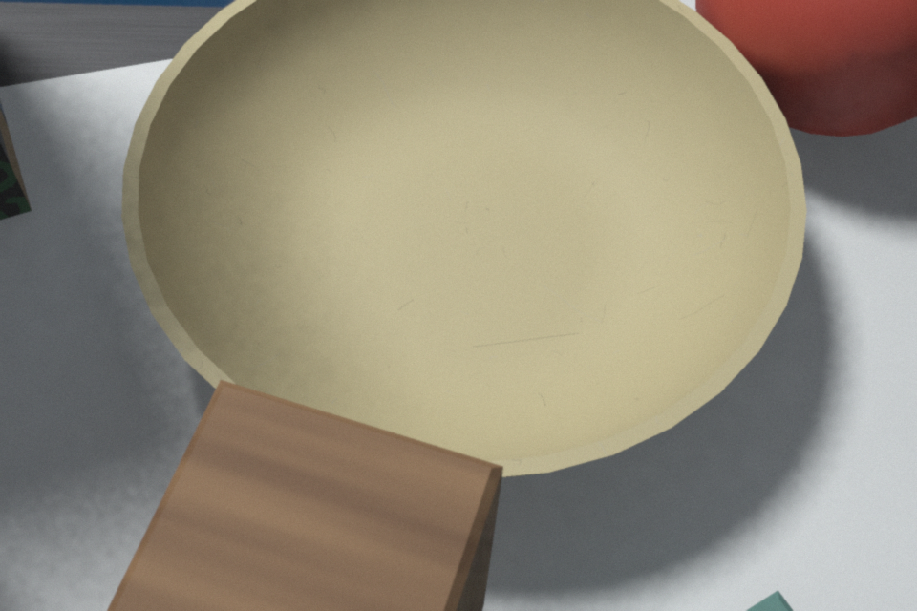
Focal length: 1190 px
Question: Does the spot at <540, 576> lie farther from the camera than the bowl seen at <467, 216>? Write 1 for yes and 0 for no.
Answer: 0

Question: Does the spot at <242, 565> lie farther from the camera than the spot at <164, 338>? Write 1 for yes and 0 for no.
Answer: 0

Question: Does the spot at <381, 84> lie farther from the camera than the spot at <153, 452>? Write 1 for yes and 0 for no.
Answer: 1

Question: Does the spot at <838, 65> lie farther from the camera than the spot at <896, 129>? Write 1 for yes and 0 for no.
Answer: 0

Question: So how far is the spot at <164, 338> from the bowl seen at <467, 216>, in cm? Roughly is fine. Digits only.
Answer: 7

